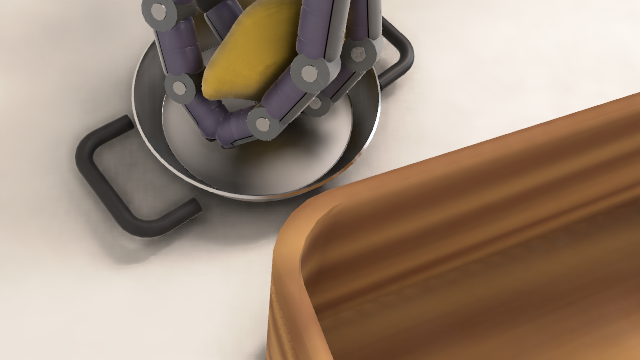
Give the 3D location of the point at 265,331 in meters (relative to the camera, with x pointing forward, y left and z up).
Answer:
(0.303, 0.030, -0.082)

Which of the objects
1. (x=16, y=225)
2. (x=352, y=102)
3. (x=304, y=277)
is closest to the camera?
(x=304, y=277)

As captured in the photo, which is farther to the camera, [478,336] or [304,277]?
[478,336]

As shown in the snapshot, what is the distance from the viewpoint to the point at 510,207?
24.1cm

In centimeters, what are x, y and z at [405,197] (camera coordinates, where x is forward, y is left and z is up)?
(17.7, -2.7, -0.6)

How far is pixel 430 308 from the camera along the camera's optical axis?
1.016ft

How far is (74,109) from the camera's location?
355mm

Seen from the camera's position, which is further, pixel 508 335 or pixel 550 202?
pixel 508 335

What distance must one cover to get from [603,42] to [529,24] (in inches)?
2.29

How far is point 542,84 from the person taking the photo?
1.323 feet

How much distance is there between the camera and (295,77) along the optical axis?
28.1 cm

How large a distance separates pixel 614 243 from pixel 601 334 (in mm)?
59

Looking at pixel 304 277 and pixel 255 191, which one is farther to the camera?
pixel 255 191

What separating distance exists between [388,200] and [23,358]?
0.727 feet

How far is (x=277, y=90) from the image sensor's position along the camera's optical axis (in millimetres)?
290

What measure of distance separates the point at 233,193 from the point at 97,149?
0.101 m

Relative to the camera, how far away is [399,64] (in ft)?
1.217

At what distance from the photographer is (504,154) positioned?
18.0 cm

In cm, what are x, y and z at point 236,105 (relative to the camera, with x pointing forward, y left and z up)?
(36.3, 5.4, 4.8)

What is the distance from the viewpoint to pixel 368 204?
0.556 feet

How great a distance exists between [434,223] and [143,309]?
0.172m

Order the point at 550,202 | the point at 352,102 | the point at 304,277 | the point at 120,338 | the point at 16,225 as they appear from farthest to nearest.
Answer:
the point at 352,102 → the point at 16,225 → the point at 120,338 → the point at 550,202 → the point at 304,277

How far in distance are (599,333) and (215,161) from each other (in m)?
0.242
